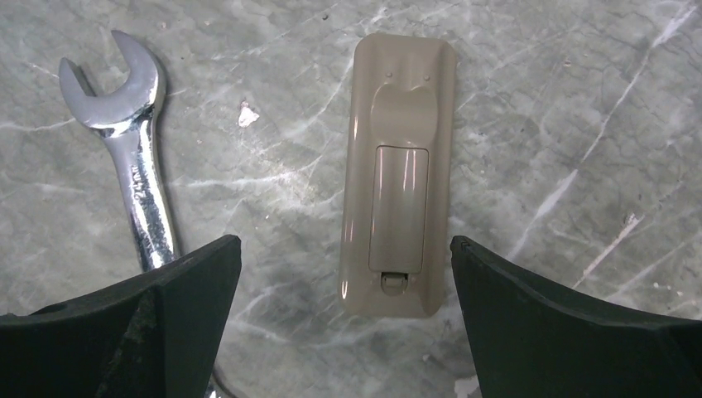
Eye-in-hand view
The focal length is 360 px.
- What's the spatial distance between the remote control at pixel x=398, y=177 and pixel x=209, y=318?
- Around 99 mm, point to point.
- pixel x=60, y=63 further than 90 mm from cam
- Yes
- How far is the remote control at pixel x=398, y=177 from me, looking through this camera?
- 170 mm or so.
